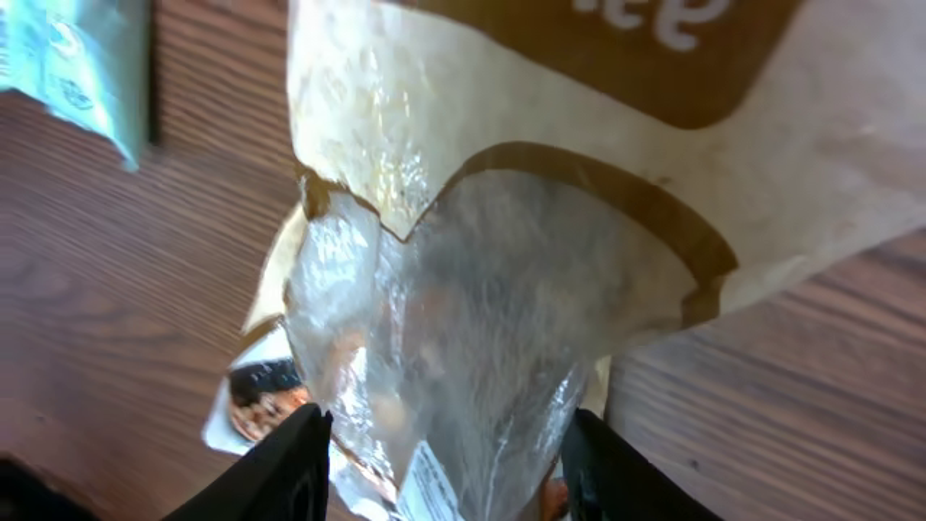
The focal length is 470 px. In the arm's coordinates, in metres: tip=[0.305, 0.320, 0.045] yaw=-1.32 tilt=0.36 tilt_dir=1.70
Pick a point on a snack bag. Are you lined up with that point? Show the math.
Snack bag: pixel (73, 41)
Spot straight below the gripper: (519, 314)
Gap right in the image ~ -0.130 m
Gap up in the image ~ 0.074 m
Image right, in the arm's axes = (cos(yaw), sin(yaw)) = (cos(-1.32), sin(-1.32)) = (0.248, -0.969)
Image up, in the arm's axes = (-sin(yaw), cos(yaw)) = (0.969, 0.248)
Move = gap right * image right + gap up * image up = -0.130 * (0.248, -0.969) + 0.074 * (0.969, 0.248) = (0.039, 0.144) m
New position = tip + move = (0.305, 0.320) + (0.039, 0.144) = (0.344, 0.464) m
Distance to move = sqrt(0.039**2 + 0.144**2) = 0.149 m
Lined up (within 0.02 m)? 0.149 >= 0.02, so no
